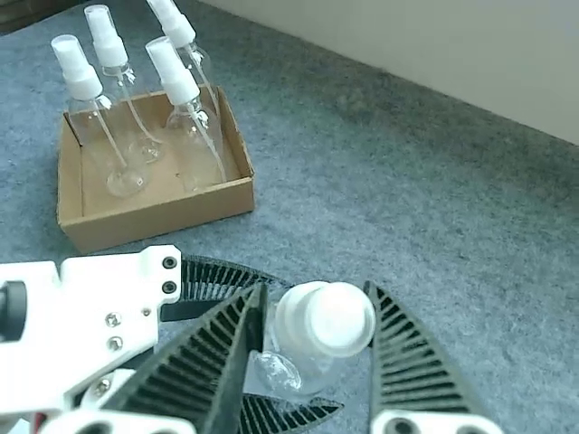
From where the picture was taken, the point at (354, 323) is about 0.10 m away.
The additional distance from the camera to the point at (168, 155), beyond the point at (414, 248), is 0.07 m.
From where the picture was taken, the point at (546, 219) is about 0.37 m away.
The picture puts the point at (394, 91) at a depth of 0.49 m.
